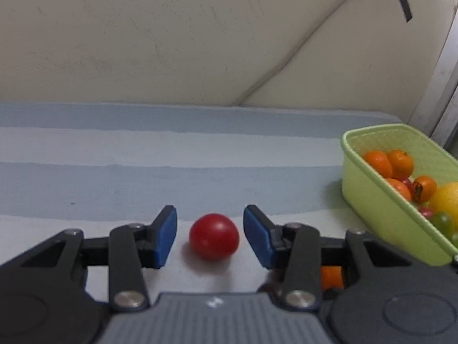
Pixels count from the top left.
1. In terms of the image's left and right, which way does the light green basket located at (x=390, y=217) go to reach the red tomato located at (x=214, y=238)?
Left
2. The gripper's maximum opening is 2cm. Is the red tomato located at (x=214, y=238) too wide to go between the fingers?
Yes
